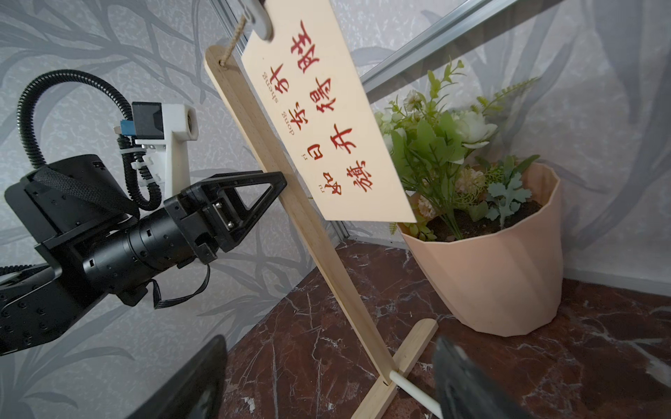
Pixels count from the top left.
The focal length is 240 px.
range to the flower pot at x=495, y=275 from gripper tips: 10.7 inches
